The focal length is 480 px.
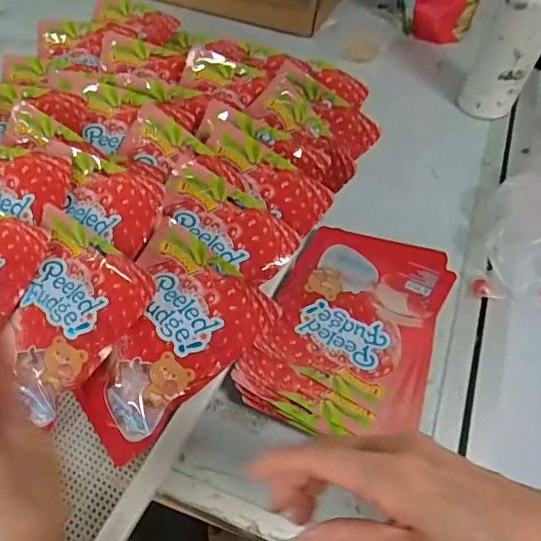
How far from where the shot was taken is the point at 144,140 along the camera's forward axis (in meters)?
0.565

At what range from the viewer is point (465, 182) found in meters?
0.771

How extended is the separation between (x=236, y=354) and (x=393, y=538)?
0.246 m

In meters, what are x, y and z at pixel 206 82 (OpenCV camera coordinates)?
(-0.090, -0.239, 0.656)

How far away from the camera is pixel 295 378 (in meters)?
0.491

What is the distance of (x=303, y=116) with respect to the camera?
0.603 meters

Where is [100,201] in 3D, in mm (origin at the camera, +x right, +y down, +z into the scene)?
(-178, -70, 486)

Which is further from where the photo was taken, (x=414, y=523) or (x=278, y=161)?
(x=278, y=161)

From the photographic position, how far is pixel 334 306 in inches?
22.42

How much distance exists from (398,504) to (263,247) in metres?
0.319

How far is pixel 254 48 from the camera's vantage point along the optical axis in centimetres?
73.0

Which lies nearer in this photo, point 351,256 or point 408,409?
point 408,409

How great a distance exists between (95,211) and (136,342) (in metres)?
0.148

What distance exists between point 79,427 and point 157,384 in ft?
0.327

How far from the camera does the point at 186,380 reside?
43.3 centimetres

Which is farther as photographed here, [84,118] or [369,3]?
[369,3]

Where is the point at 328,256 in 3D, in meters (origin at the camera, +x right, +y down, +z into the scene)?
(0.066, -0.012, 0.619)

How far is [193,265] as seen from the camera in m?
0.475

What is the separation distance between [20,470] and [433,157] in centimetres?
71.8

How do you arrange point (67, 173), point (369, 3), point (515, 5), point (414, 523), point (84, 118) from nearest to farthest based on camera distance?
point (414, 523), point (67, 173), point (84, 118), point (515, 5), point (369, 3)

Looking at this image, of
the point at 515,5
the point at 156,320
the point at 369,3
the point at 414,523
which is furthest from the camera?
the point at 369,3

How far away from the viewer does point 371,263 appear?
0.638 metres

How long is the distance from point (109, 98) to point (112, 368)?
1.100 ft
